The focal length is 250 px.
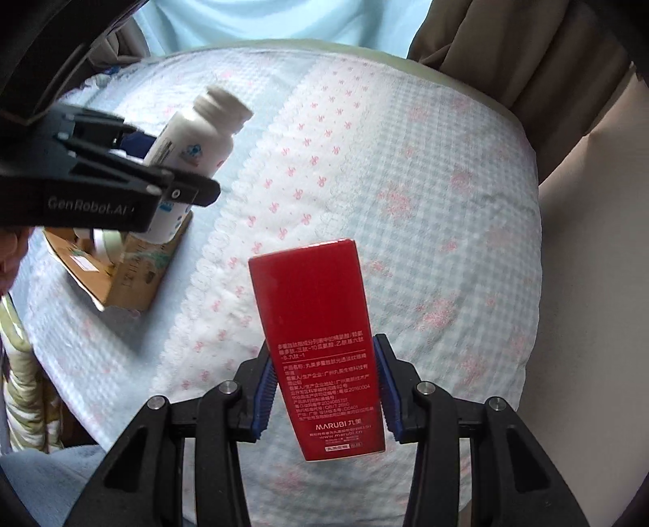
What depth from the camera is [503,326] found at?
0.902 ft

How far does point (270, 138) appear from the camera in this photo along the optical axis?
1.117 feet

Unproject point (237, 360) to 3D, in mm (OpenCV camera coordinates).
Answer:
(-107, 101, 280)

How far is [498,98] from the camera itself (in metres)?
0.39

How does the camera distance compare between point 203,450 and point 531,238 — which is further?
point 531,238

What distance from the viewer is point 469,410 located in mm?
64

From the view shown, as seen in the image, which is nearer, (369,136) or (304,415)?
(304,415)

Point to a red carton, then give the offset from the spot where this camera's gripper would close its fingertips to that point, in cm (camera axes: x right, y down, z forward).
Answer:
[316, 345], offset (-0.4, -1.2, -4.2)

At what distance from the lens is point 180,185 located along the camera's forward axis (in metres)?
0.11

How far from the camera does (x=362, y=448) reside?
9.2cm

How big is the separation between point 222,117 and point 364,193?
239 millimetres

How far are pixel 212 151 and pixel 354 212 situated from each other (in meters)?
0.22

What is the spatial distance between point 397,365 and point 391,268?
21.9cm

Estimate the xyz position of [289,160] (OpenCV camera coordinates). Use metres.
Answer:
(-0.052, -0.171, 0.331)

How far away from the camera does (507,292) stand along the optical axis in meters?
0.28

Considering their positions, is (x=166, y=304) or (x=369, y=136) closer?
(x=166, y=304)

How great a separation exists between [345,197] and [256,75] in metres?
0.37

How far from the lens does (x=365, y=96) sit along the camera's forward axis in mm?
356

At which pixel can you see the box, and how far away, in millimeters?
[121, 279], 223 millimeters
